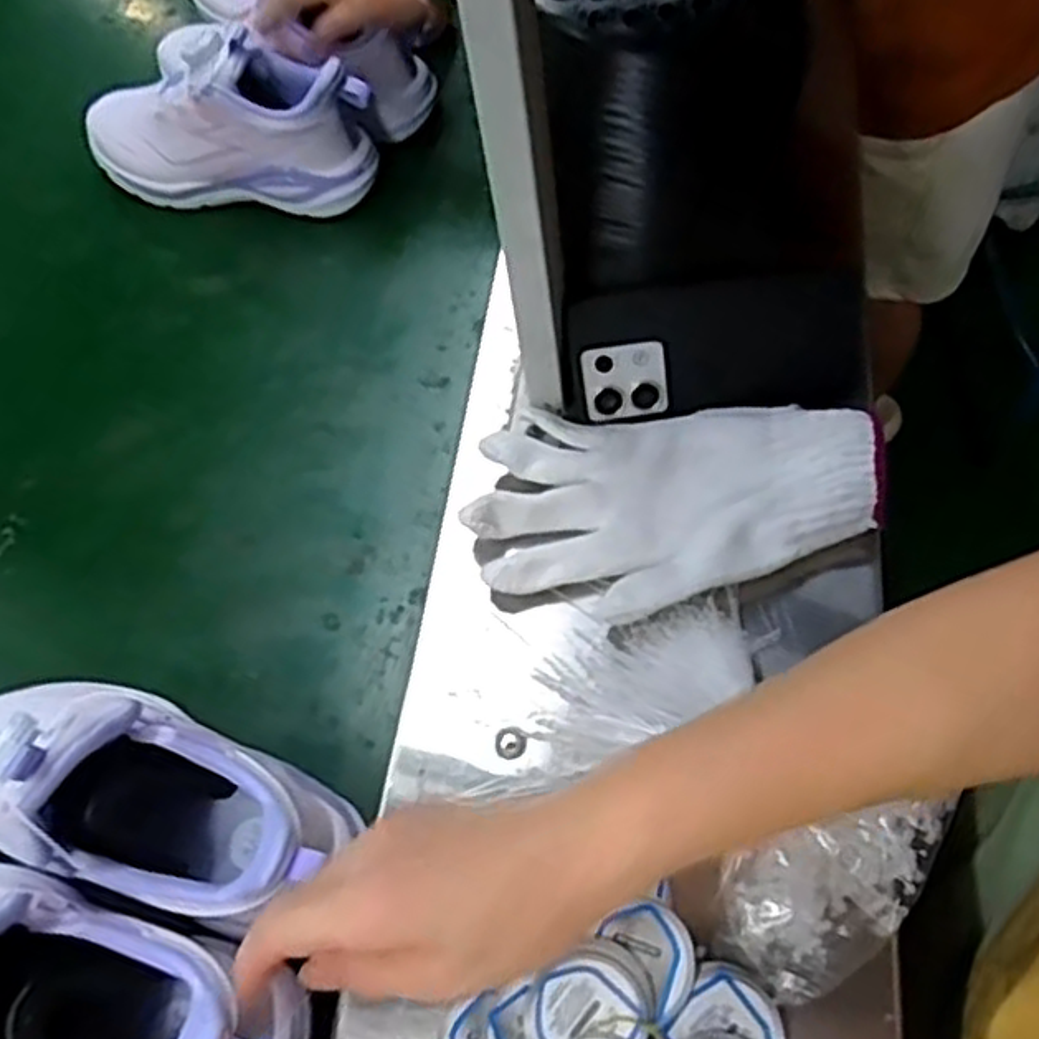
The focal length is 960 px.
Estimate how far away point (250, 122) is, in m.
0.630
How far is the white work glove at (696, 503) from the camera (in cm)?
50.7
